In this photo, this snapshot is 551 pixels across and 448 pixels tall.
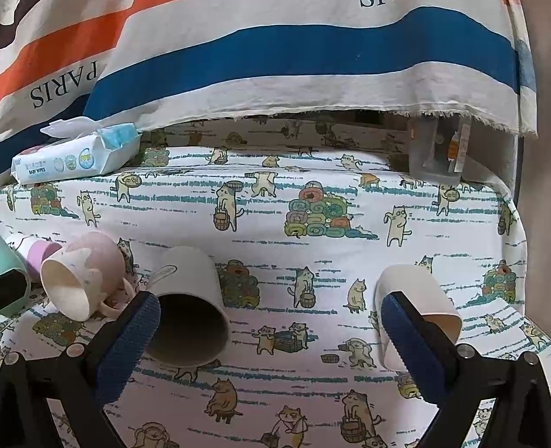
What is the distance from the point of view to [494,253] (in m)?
0.30

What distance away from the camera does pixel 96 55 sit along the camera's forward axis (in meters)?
0.29

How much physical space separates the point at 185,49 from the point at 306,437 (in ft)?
1.41

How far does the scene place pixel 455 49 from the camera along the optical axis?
177mm

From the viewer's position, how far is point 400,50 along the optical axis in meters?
0.23

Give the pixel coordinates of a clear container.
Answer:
[437,156]

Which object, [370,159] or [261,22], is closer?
[261,22]

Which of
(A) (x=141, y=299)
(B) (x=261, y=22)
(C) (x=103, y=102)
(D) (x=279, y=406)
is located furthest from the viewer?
(C) (x=103, y=102)

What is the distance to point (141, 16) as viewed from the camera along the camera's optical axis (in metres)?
0.25

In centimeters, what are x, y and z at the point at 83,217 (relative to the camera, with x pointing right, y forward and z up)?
(-26.4, 30.1, 0.7)

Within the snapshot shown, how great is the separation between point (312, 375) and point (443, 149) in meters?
0.28

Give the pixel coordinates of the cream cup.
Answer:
[416, 305]

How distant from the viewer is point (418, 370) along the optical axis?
0.07 meters

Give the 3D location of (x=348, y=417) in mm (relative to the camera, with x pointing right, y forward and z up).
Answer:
(56, 160, -147)

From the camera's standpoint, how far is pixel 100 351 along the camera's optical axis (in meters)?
0.06

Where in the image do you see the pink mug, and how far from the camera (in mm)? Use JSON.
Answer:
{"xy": [85, 274], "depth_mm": 226}

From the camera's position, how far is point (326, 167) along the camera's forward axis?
0.34 m

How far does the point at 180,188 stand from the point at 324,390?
24.9cm

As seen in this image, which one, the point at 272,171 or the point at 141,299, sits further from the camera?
the point at 272,171

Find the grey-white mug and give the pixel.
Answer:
[190, 305]

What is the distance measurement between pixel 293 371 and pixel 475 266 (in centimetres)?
29.1
